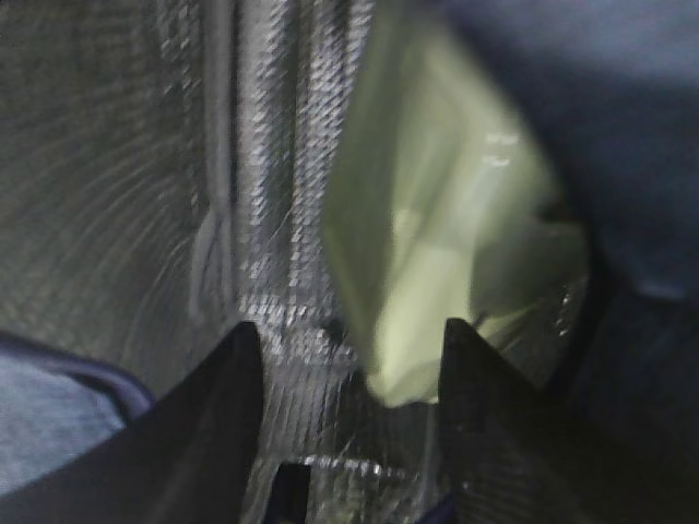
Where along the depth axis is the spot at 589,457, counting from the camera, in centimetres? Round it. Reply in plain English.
Roughly 7 cm from the viewpoint.

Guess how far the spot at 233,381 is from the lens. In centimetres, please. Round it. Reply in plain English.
Roughly 9 cm.

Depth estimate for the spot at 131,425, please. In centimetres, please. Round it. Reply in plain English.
Roughly 8 cm from the viewpoint.

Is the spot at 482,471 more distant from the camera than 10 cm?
no

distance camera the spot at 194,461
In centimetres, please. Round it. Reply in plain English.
It's about 7 cm away.

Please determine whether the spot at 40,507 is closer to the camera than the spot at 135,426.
yes

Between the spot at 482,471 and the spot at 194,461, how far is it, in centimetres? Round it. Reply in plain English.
Best guess: 5 cm.

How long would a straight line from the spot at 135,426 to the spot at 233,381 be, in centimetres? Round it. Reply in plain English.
Somewhere around 2 cm.

